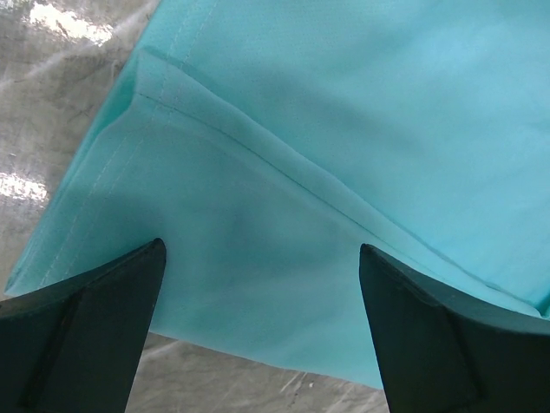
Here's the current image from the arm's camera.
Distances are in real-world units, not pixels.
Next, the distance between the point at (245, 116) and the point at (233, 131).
8 millimetres
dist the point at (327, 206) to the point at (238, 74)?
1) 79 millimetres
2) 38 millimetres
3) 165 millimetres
1
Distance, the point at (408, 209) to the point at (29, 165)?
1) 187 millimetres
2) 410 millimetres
1
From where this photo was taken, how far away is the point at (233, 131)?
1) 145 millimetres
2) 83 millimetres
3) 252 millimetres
1
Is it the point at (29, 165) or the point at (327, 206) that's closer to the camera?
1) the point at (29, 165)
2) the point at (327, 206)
1
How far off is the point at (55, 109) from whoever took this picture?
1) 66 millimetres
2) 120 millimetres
2
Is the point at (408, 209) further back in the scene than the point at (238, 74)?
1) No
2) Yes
2
